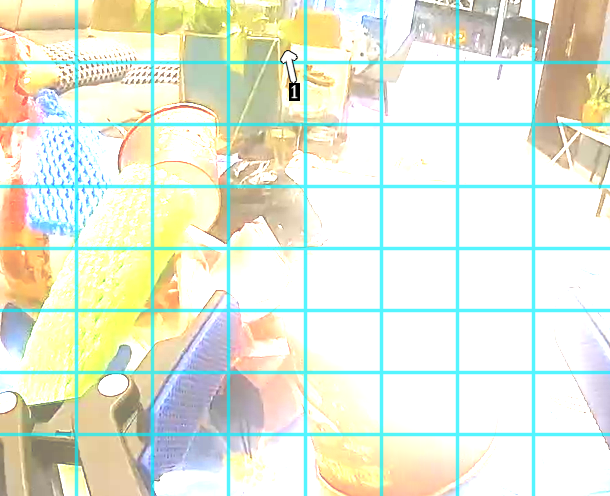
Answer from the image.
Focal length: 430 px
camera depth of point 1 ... 0.63 m
